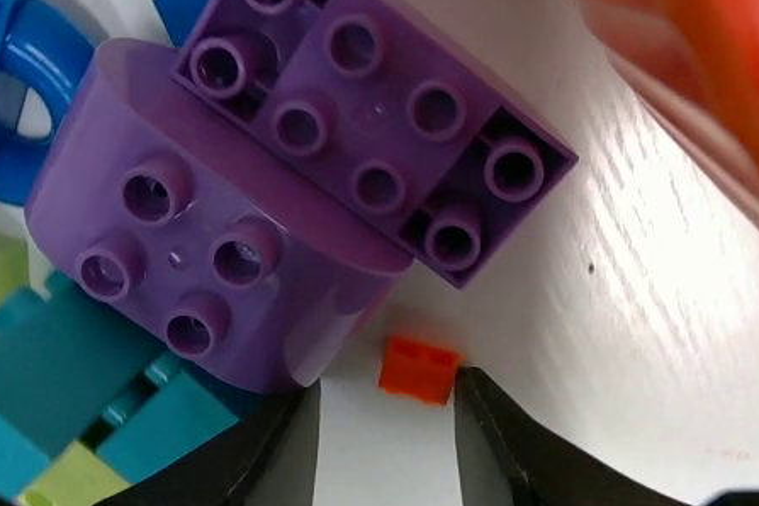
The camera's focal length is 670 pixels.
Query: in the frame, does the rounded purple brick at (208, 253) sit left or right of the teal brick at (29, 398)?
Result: right
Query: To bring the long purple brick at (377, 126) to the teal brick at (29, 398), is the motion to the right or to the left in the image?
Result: left
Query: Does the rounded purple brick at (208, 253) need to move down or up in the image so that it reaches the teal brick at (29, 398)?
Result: down
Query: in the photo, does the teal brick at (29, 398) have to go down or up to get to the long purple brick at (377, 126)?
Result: up
